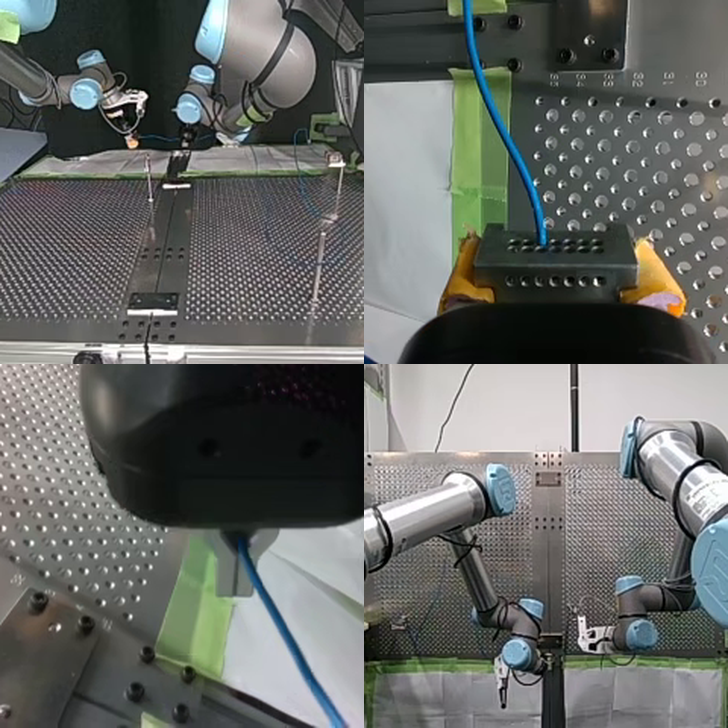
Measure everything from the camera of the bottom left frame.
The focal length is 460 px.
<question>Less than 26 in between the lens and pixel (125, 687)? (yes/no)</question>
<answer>Yes</answer>
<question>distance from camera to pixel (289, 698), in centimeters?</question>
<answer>32.7 cm from the camera.</answer>
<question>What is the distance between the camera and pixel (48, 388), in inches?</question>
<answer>It's roughly 19.6 in from the lens.</answer>
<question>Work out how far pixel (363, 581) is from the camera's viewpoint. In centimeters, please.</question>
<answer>That's 57.3 cm.</answer>
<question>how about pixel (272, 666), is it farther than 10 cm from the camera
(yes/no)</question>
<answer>Yes</answer>
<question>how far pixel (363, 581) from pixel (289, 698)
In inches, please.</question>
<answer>Somewhere around 11.7 in.</answer>
